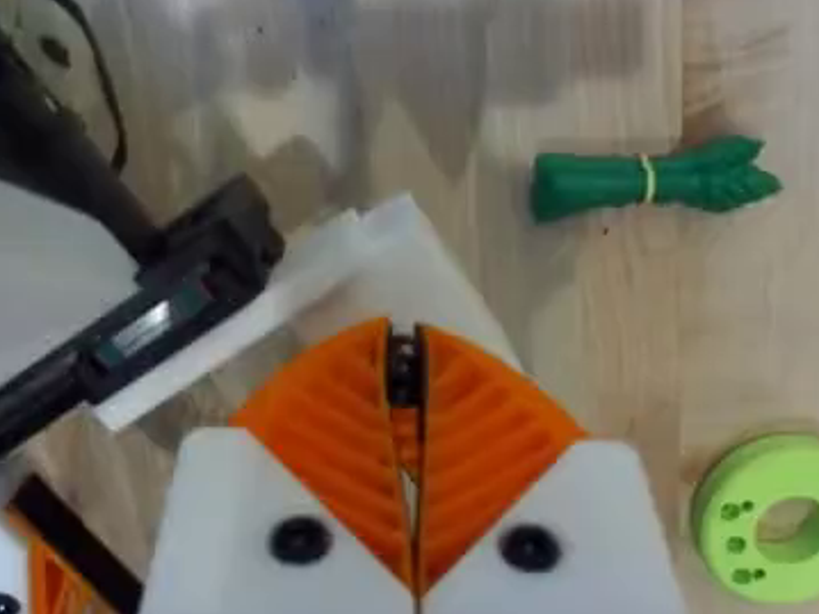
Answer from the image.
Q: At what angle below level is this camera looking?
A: 73 deg.
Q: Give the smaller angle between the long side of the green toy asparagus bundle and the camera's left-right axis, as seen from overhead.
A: 5 deg.
